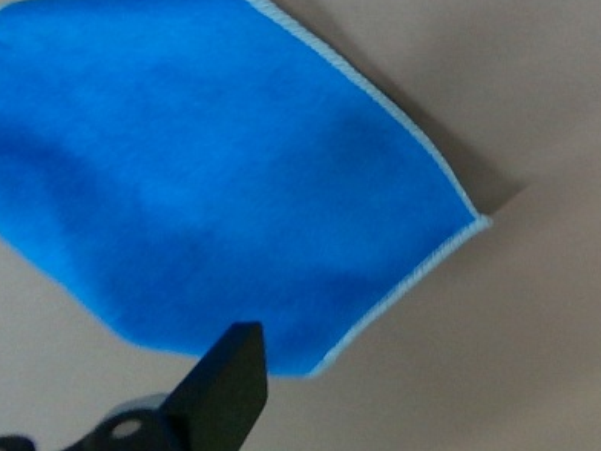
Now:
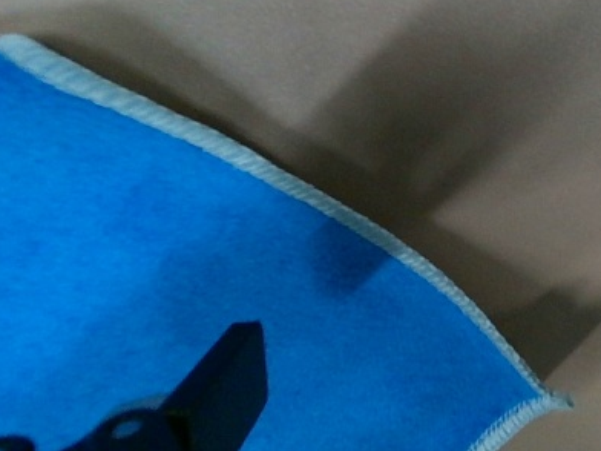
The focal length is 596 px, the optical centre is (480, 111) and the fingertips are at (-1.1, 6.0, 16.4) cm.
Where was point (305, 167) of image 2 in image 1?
[370, 74]
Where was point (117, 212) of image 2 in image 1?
[265, 81]
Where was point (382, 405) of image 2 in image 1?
[386, 220]
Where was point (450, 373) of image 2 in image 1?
[427, 206]
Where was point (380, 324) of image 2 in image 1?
[393, 171]
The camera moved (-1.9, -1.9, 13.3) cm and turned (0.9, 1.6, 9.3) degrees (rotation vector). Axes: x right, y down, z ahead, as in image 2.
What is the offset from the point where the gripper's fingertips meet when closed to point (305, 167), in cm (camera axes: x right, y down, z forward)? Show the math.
In image 1: (370, 74)
Lens distortion: small
Without the rotation = (370, 74) rotated by (-0.9, -1.6, -9.3) degrees = (349, 103)
Parallax in y = 103 − 167 = -64 px
Pixels from centre = 103 − 111 = -8 px
Depth = (focal length × move down − pixels from centre × move ahead) ÷ parallax = (596 × (-1.9) − (-8) × 13.3) ÷ (-64) = (-1132.4 − (-106.4)) ÷ (-64) = -1026 ÷ (-64) = 16.0 cm
Right of the camera = (x − centre x) × depth ÷ focal length = (305 − 480) × 16.0 ÷ 596 = -4.7 cm
Down from the camera = (y − centre y) × depth ÷ focal length = (167 − 111) × 16.0 ÷ 596 = 1.5 cm
Offset = (right, down, depth) − fingertips = (-4.7, 1.5, 16.0) − (-1.1, 6.0, 16.4) = (-3.6, -4.5, -0.4) cm
Would the fingertips close on that exact spot? no
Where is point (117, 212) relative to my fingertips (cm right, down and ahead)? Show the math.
In image 1: (265, 81)
Lens distortion: small
Without the rotation = (265, 81) rotated by (-0.9, -1.6, -9.3) degrees = (245, 127)
Parallax in x = 245 − 117 = 128 px
Pixels from centre = 245 − 480 = -235 px
Depth = (focal length × move right − pixels from centre × move ahead) ÷ parallax = (596 × (-1.9) − (-235) × 13.3) ÷ 128 = (-1132.4 − (-3125.5)) ÷ 128 = 1993.1 ÷ 128 = 15.6 cm
Right of the camera = (x − centre x) × depth ÷ focal length = (117 − 480) × 15.6 ÷ 596 = -9.5 cm
Down from the camera = (y − centre y) × depth ÷ focal length = (212 − 111) × 15.6 ÷ 596 = 2.6 cm
Offset = (right, down, depth) − fingertips = (-9.5, 2.6, 15.6) − (-1.1, 6.0, 16.4) = (-8.4, -3.4, -0.8) cm
Would the fingertips close on that exact spot? no
